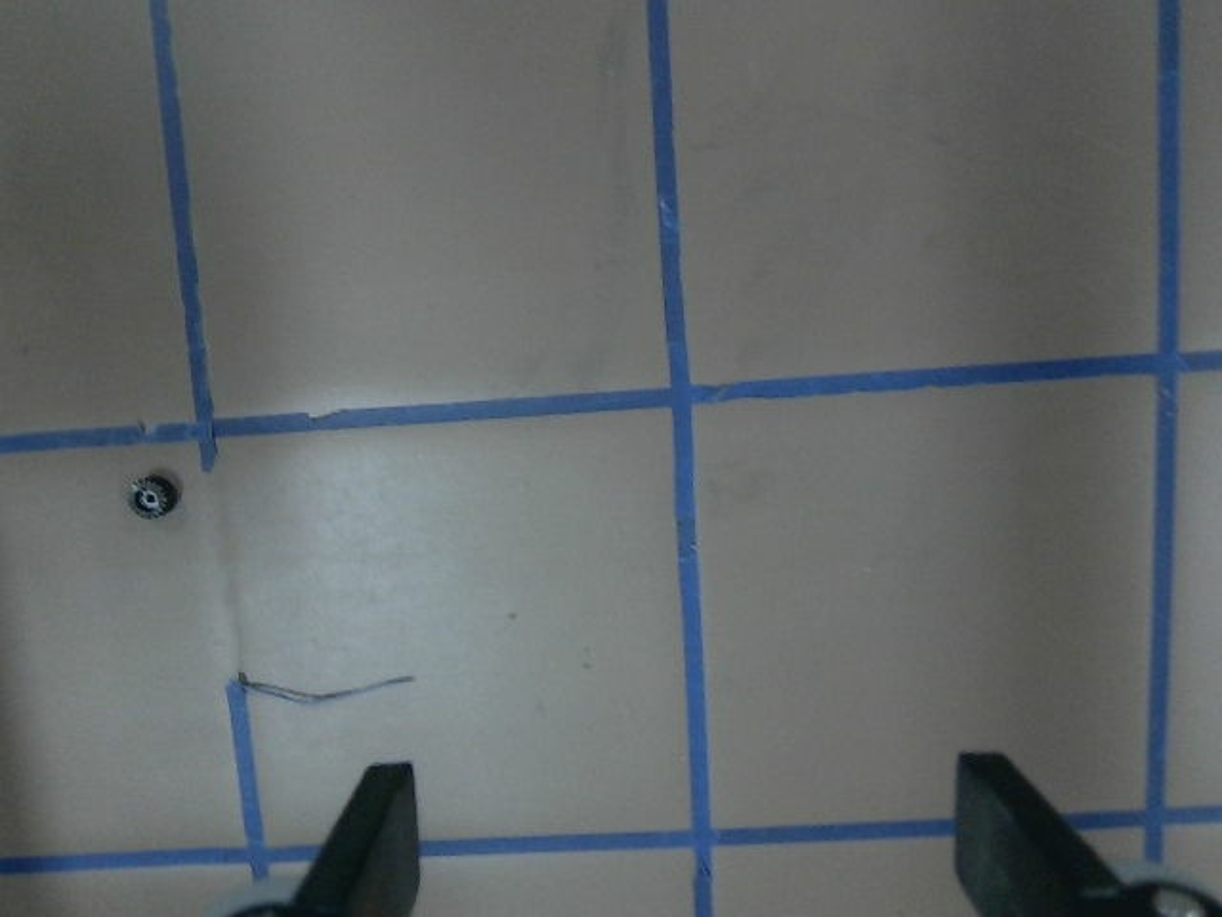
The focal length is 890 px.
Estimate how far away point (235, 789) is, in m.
0.488
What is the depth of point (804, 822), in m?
0.476
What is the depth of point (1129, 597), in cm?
45.1
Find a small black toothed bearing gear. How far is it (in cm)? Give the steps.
Position in the image: (155, 495)
Opposite edges: (128, 496), (178, 496)
Size in pixels = 178 - 128 = 50 px
Real size ≈ 2.6 cm
Depth = focal length × real size / size in pixels = 890 × 2.6 / 50 = 46.3 cm
